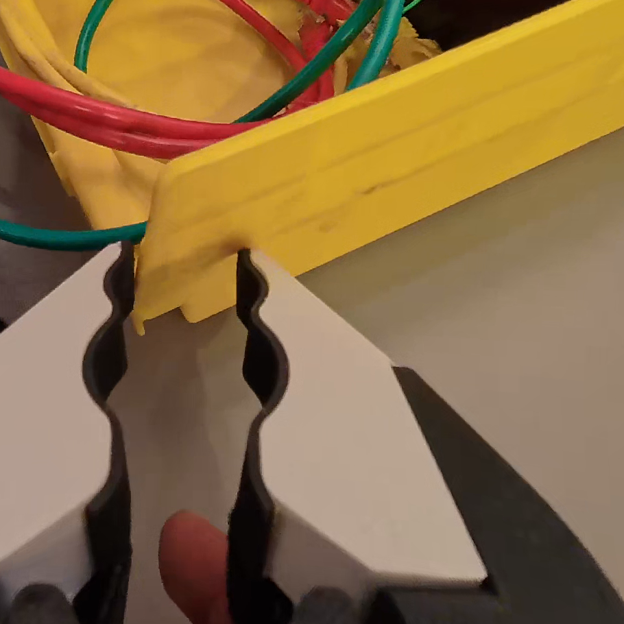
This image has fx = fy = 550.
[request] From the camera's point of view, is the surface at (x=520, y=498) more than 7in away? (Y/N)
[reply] N
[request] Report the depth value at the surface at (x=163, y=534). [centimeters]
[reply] around 16.3cm
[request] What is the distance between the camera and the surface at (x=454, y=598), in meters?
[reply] around 0.067m
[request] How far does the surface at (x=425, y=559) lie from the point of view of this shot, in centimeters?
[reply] around 7.0cm
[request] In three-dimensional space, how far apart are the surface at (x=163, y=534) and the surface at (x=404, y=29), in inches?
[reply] around 8.6in
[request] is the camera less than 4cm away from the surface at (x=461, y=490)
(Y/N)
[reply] N
